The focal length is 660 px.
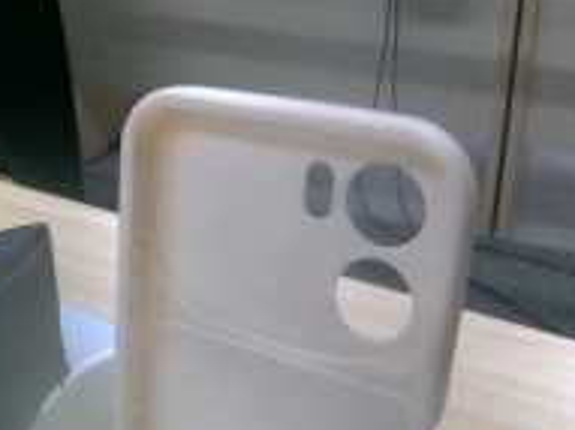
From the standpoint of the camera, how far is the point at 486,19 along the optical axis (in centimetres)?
123.0

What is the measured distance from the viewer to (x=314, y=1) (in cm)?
136.6

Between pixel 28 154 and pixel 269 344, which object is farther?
pixel 28 154

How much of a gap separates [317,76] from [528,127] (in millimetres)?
466

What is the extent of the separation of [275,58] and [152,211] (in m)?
1.38

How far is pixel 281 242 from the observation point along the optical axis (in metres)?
0.15

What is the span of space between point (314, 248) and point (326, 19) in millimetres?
1301

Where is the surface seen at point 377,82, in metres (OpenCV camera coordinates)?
(0.195, -0.284, 1.387)

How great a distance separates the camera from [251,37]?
1.49 metres

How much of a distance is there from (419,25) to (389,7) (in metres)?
0.07

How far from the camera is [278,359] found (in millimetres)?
153

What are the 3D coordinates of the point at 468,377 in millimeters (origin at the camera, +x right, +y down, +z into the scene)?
(83, 75, 298)

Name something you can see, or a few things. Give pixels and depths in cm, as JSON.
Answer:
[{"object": "cream phone case", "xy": [284, 341], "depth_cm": 15.2}]

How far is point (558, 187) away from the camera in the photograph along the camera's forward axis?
1407 millimetres

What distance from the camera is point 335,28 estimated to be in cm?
137.2

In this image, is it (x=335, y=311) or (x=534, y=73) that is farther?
(x=534, y=73)

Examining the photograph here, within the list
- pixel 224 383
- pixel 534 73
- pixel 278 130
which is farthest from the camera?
pixel 534 73

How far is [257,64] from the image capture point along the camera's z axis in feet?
4.98
